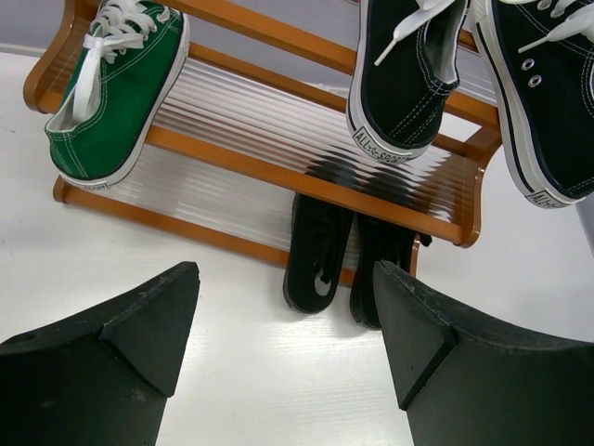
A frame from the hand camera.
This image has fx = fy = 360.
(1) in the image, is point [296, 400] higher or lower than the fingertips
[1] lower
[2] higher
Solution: 1
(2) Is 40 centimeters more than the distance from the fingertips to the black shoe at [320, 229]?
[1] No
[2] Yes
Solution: 2
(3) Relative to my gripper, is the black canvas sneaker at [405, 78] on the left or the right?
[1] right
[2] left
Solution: 1
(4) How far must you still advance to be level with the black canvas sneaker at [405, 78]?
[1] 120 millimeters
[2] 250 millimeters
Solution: 1
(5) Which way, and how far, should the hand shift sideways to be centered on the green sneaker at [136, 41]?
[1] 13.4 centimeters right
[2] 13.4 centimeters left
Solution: 2
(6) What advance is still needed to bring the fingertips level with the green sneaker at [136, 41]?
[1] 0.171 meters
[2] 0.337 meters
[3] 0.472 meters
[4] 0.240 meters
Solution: 4
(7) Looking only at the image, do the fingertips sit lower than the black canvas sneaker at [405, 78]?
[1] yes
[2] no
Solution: 1
